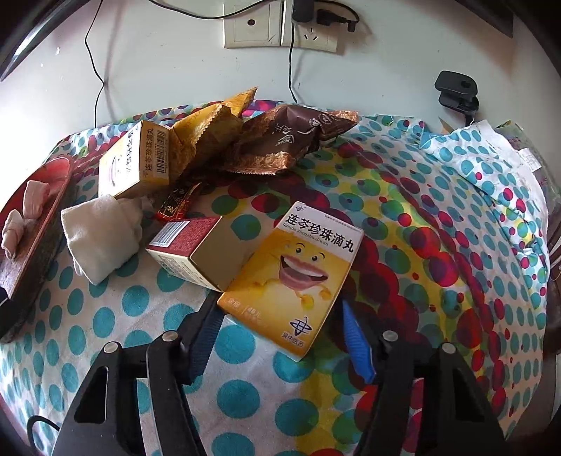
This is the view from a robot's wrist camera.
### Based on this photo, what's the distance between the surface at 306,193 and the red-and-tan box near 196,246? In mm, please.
124

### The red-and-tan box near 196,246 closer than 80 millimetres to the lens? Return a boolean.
False

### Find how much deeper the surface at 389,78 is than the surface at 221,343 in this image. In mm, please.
140

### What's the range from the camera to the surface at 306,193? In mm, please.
194

